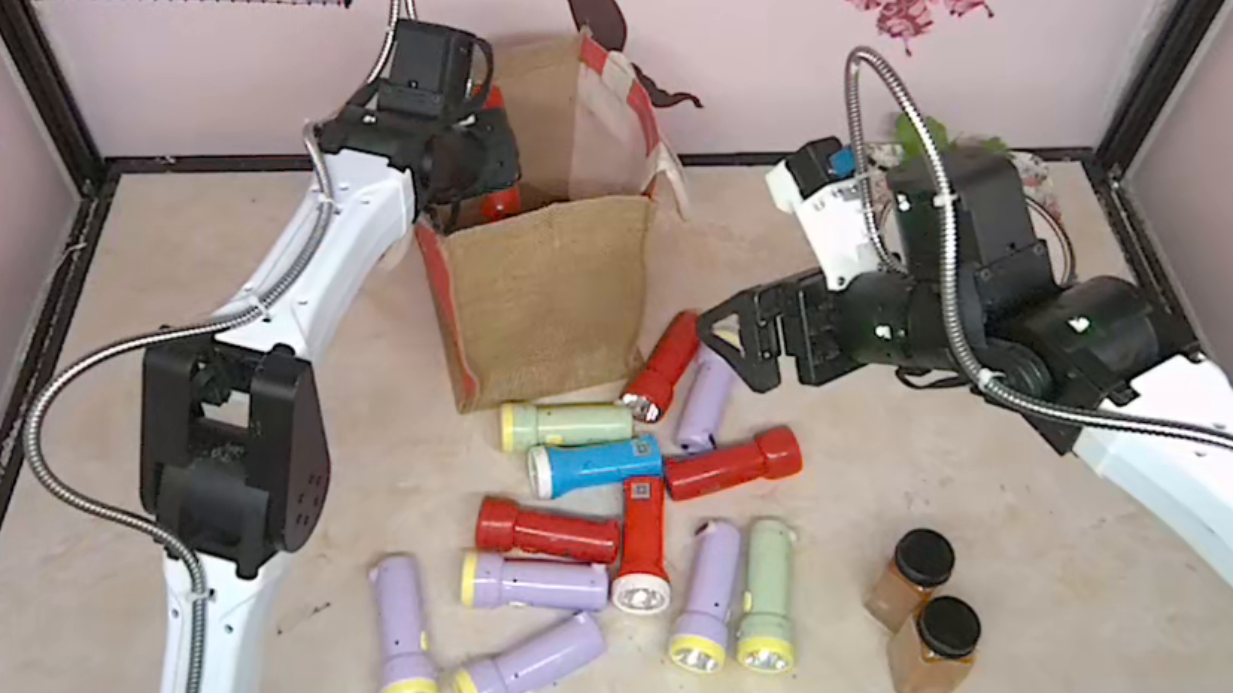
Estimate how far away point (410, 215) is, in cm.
74.5
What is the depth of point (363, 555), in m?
0.935
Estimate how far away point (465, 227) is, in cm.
86.6
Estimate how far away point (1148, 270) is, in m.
1.204
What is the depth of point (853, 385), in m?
0.677
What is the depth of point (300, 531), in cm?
63.2
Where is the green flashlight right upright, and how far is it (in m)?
(767, 646), 0.853 m
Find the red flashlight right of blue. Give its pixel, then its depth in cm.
(776, 452), 95.5 cm
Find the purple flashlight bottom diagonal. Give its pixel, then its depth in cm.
(480, 689), 82.3 cm
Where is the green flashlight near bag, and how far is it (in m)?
(524, 426), 0.973 m
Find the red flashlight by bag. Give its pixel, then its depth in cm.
(647, 391), 100.9 cm
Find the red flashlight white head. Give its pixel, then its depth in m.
(643, 587), 0.886 m
